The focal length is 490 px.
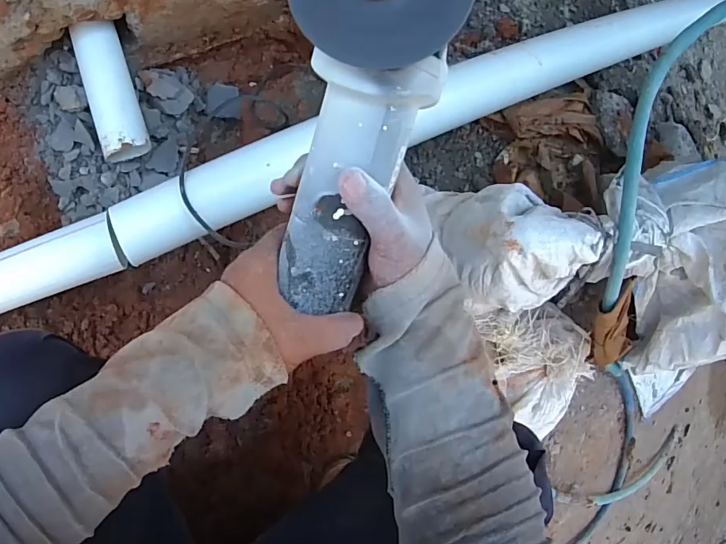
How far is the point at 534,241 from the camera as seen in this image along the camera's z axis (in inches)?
19.21

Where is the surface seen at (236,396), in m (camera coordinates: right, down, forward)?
(-0.073, 0.074, 0.276)

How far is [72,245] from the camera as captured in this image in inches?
23.05

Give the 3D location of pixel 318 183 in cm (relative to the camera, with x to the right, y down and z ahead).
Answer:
(-2.5, -5.1, 27.9)

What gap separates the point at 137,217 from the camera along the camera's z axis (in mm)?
559

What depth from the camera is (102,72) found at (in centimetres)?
72.0

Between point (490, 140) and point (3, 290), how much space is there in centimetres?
79.2

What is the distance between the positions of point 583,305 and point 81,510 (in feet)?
2.731

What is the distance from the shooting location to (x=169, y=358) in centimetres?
26.2

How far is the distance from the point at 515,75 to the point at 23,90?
2.936 feet

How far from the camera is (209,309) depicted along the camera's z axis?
11.33 inches

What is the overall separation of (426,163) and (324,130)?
1.657 ft

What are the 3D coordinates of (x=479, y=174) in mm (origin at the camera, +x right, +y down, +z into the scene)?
(195, -153, 776)

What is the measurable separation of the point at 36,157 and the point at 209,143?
0.349 metres

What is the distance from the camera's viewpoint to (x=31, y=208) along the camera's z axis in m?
0.714

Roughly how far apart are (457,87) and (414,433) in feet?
1.786

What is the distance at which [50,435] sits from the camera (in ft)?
0.746

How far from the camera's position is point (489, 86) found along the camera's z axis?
701 millimetres
